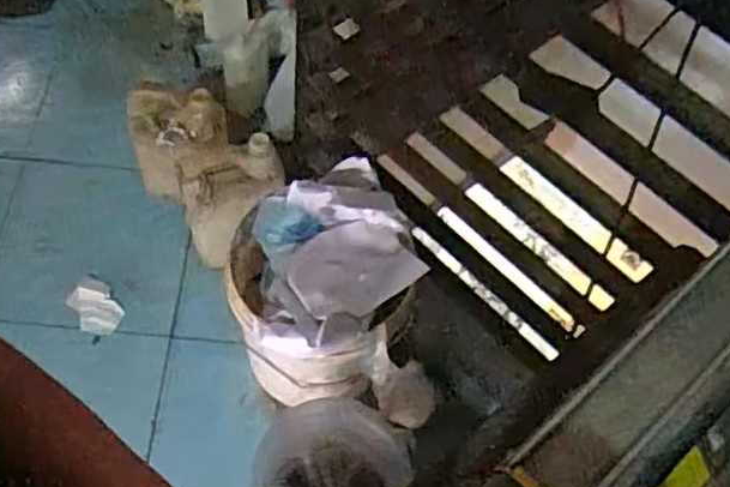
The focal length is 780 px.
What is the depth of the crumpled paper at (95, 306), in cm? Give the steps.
Opposite edges: (77, 282), (112, 334)
Physical size ≈ 12.7 cm
Size in pixels = √((112 - 77)² + (334 - 282)²) = 63 px
Distance from the camera = focal length · physical size / size in pixels = 780 · 12.7 / 63 = 157.2 cm
